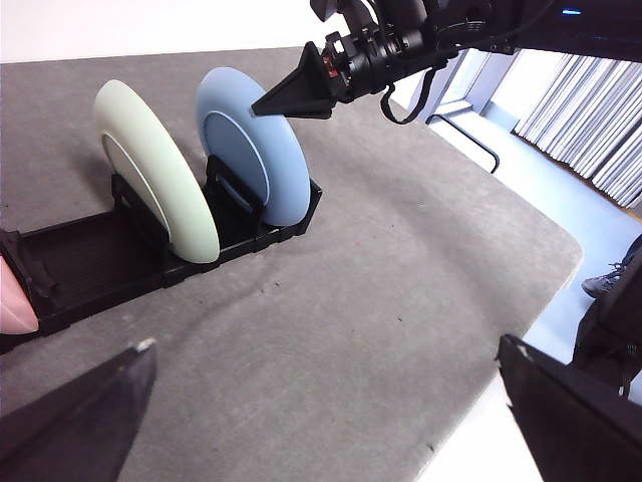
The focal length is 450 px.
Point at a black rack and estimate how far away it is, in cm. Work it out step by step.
Position in the image: (76, 268)
Endpoints: (124, 179), (167, 287)
Size in the image = sqrt((167 - 124)^2 + (287 - 179)^2) = 116 px
Real size: about 12.3 cm
Distance = focal length * real size / size in the image = 450 * 12.3 / 116 = 47.7 cm
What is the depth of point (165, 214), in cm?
41.4
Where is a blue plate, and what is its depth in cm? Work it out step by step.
Position in the image: (259, 148)
Endpoints: (203, 79), (305, 214)
Size in the image = sqrt((305 - 203)^2 + (214 - 79)^2) = 169 px
Real size: about 18.3 cm
Distance = focal length * real size / size in the image = 450 * 18.3 / 169 = 48.7 cm
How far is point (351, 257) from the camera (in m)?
0.648
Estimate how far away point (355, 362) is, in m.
0.518
